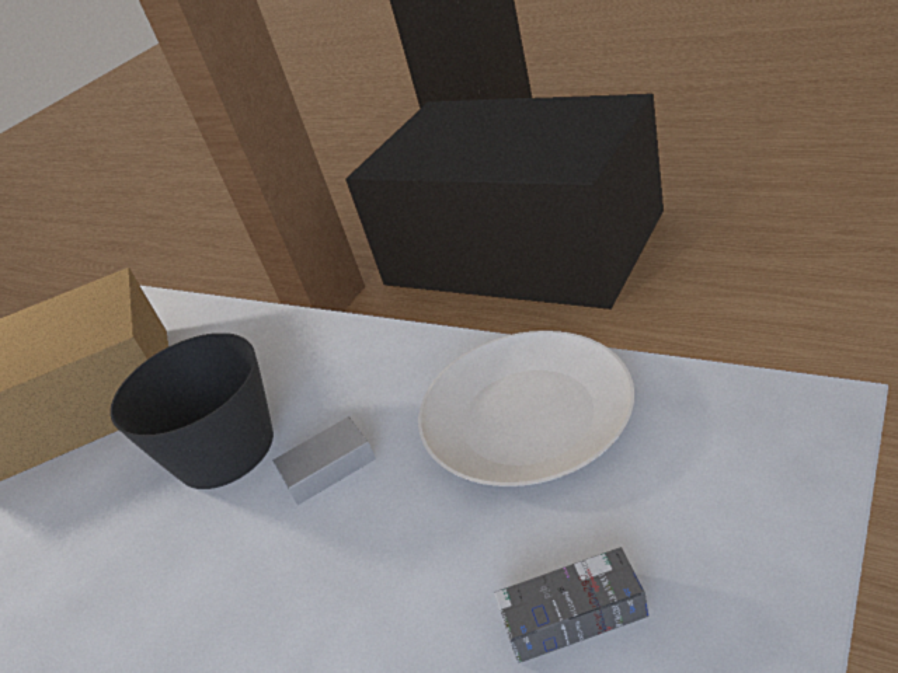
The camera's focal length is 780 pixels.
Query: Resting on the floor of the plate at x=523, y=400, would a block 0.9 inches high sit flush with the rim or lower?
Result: no
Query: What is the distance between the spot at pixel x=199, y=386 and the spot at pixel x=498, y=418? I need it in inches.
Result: 10.3
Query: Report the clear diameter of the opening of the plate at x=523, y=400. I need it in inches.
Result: 6.2
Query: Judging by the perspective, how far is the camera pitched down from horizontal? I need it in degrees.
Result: 37
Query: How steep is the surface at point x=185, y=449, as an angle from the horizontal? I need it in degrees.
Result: 79
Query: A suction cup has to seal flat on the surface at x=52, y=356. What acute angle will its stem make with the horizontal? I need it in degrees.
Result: 90
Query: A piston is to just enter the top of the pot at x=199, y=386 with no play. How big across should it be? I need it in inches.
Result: 4.5
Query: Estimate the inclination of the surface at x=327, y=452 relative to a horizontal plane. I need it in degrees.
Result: 0
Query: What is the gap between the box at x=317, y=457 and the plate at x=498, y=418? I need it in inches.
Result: 1.5
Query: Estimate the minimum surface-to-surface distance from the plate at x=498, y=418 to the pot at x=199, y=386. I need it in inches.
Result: 4.9
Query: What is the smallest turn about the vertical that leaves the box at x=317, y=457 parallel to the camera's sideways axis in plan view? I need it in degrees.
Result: 30
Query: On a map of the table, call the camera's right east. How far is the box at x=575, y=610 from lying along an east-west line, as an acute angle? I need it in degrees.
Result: 13
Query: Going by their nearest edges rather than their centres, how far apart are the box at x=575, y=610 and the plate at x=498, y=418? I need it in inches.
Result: 2.8
